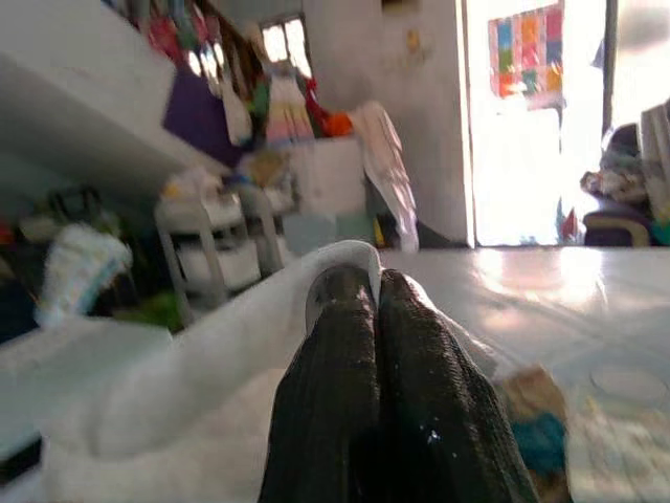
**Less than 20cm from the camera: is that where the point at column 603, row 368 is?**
No

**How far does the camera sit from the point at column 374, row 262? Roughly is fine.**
10cm

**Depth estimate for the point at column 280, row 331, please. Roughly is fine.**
11cm

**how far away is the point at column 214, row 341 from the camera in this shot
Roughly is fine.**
10cm

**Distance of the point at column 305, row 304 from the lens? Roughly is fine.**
10cm

